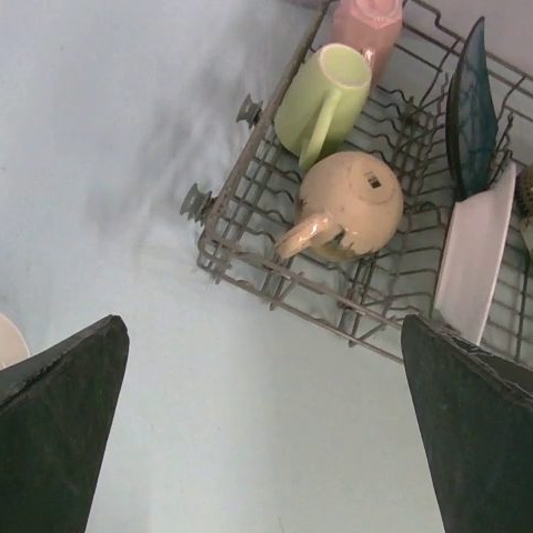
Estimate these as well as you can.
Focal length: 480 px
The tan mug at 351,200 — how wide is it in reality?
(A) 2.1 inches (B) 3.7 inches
B

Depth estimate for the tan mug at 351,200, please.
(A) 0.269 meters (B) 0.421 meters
B

